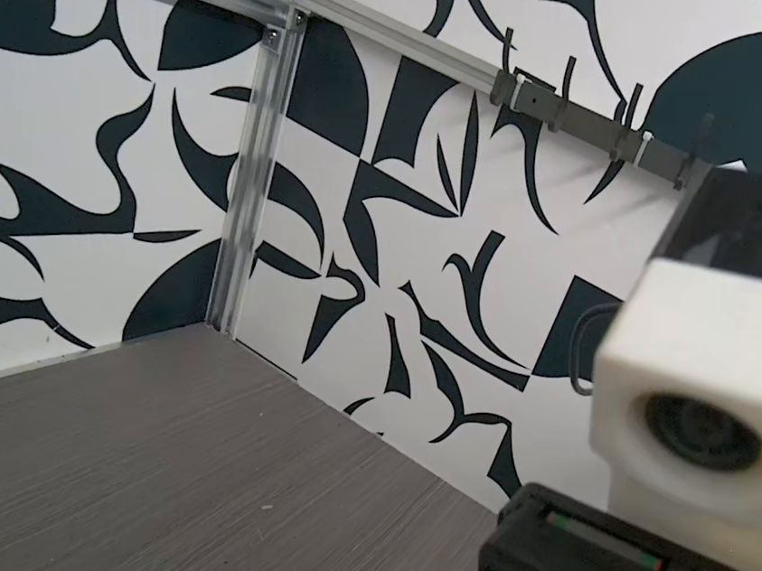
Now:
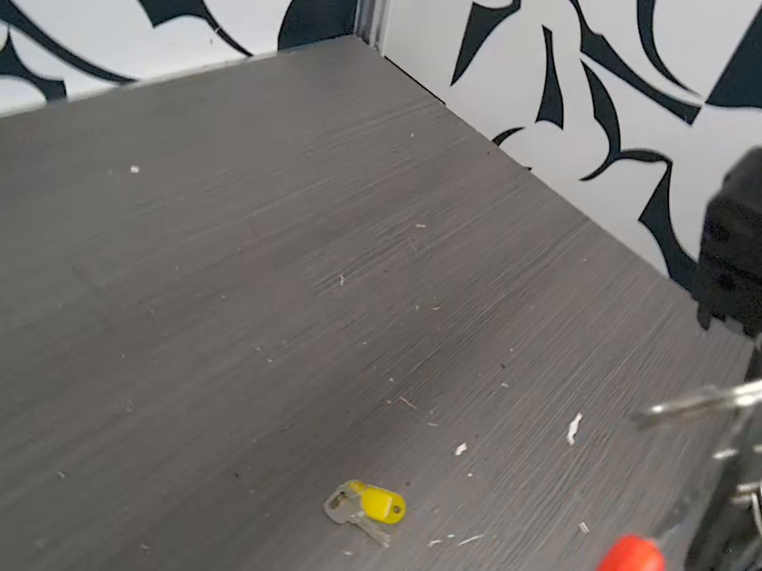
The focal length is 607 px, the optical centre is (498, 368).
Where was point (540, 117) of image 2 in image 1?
[388, 388]
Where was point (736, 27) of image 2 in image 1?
[546, 315]
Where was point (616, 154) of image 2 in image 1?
[460, 418]
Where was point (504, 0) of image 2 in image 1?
[350, 293]
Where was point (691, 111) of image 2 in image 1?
[521, 380]
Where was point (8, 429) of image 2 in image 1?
out of view
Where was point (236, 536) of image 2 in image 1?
out of view
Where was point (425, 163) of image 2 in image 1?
[274, 441]
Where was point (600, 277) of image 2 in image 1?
[453, 539]
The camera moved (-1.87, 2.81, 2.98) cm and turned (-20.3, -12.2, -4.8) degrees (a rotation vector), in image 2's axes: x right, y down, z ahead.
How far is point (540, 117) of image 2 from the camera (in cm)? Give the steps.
Match in image 1: (388, 388)
Lens distortion: small, but non-square pixels can throw off triangulation
Estimated depth ≈ 81.8 cm
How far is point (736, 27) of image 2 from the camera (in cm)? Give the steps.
Match in image 1: (546, 315)
Lens distortion: small, but non-square pixels can throw off triangulation
Estimated depth ≈ 63.7 cm
